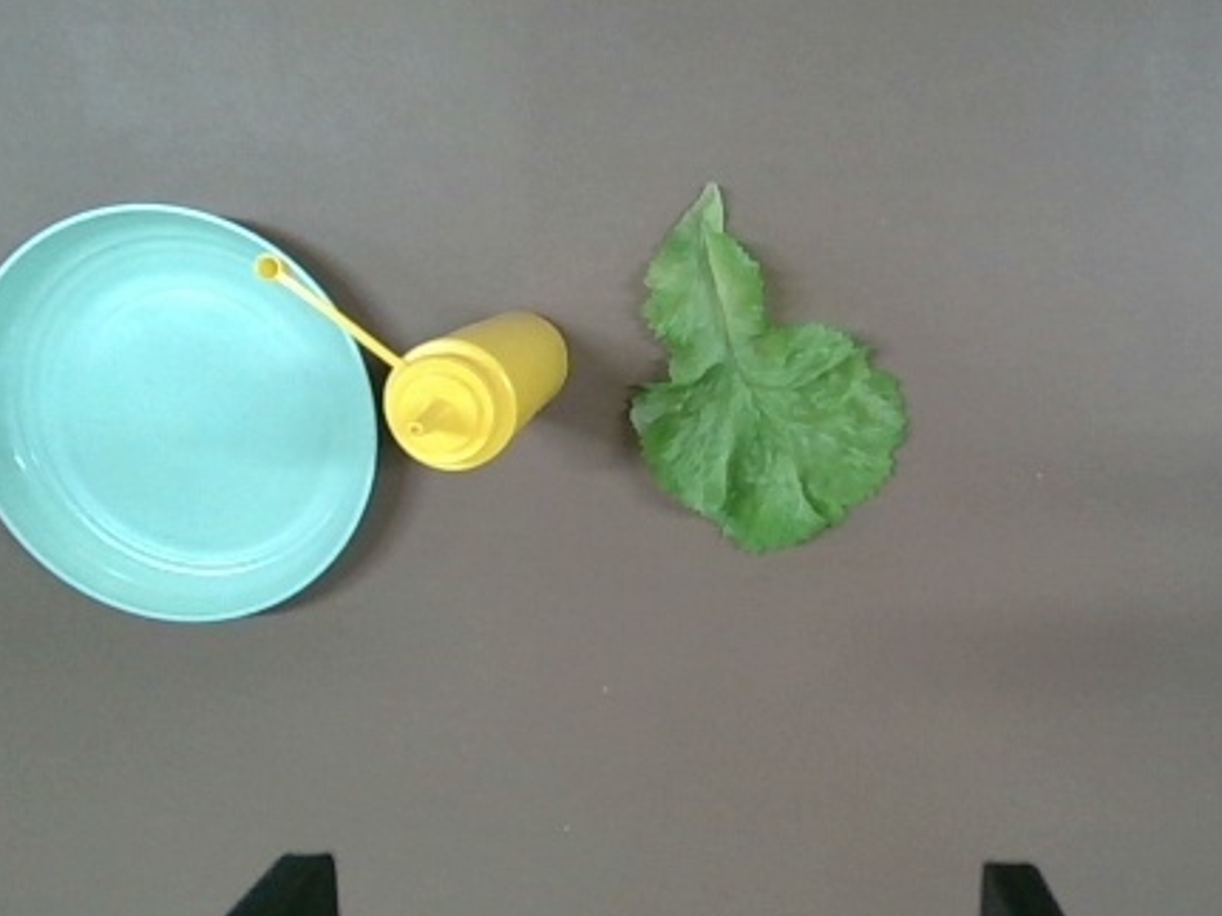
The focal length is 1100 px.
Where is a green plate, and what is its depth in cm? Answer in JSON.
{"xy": [165, 412], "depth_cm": 53.1}
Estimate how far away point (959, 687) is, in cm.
56.0
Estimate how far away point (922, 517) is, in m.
0.541
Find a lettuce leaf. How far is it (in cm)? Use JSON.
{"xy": [764, 412], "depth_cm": 52.1}
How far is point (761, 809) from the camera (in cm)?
57.8
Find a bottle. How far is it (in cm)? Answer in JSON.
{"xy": [472, 389], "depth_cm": 38.2}
